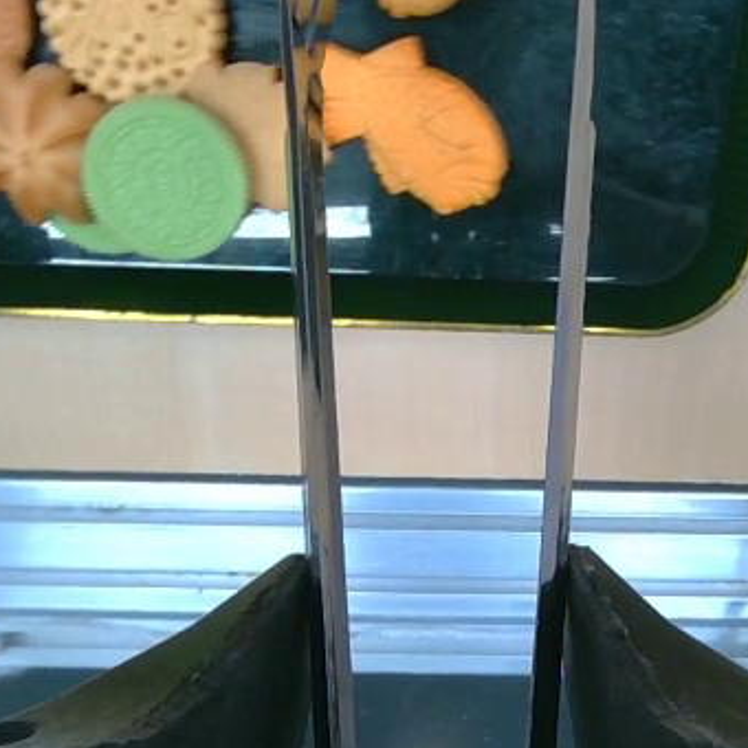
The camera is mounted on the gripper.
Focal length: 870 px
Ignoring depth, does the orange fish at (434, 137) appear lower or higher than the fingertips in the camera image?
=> higher
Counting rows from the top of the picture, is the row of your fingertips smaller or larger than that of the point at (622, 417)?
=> larger
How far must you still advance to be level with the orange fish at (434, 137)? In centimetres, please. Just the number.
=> 13.5
